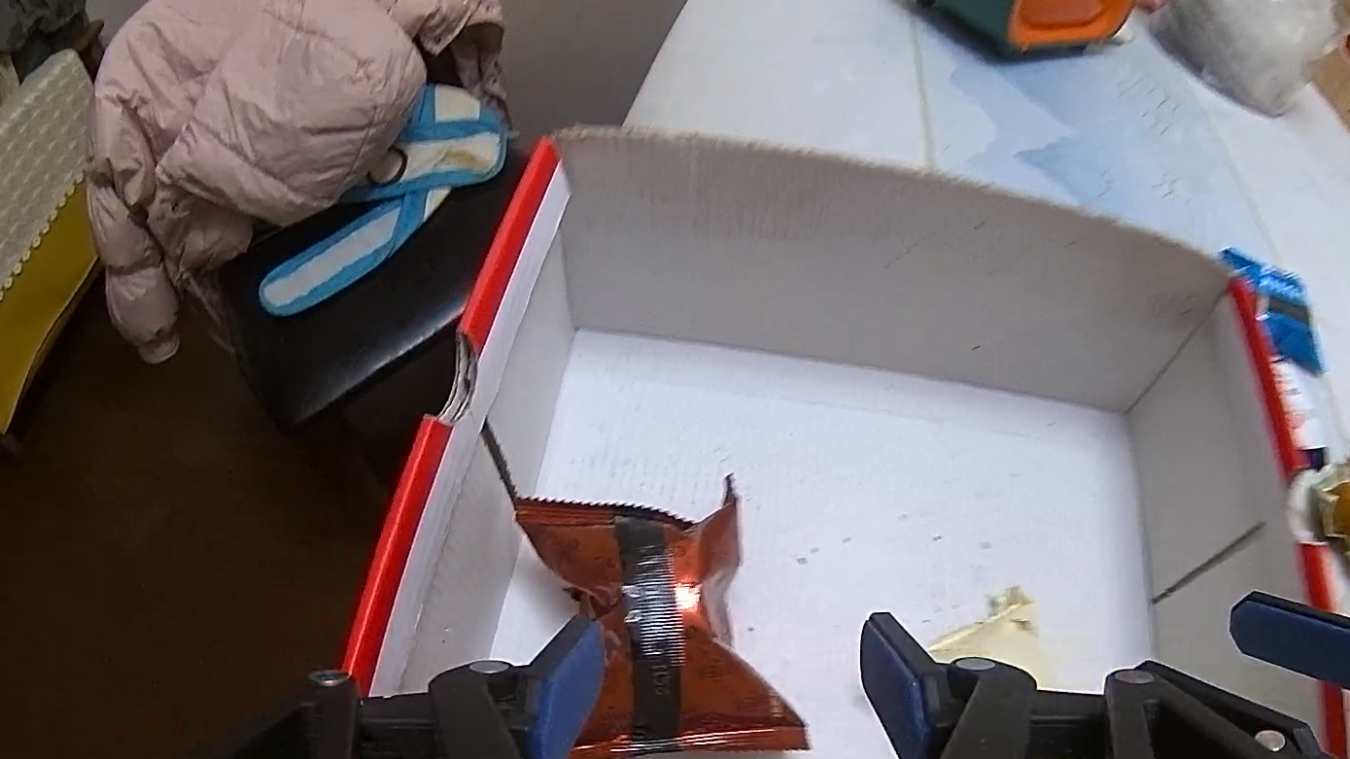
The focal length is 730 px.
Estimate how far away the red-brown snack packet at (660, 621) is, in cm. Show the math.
True size ≈ 7.7 cm
Edges: (637, 507), (686, 748)
Apparent size = sqrt((686 - 637)^2 + (748 - 507)^2) = 246 px
Depth = focal length * true size / apparent size = 730 * 7.7 / 246 = 22.8 cm
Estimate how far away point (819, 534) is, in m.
0.284
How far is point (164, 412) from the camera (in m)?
1.056
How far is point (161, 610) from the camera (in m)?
0.882
